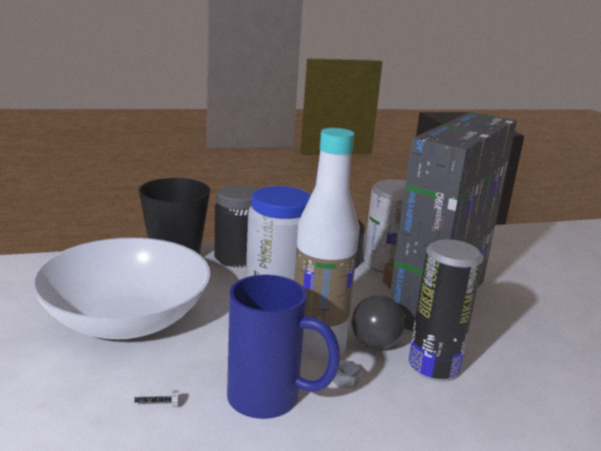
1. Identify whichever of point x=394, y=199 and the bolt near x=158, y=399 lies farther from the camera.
point x=394, y=199
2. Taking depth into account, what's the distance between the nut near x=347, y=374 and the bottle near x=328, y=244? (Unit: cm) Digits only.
12.6
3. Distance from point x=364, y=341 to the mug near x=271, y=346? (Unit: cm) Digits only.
15.4
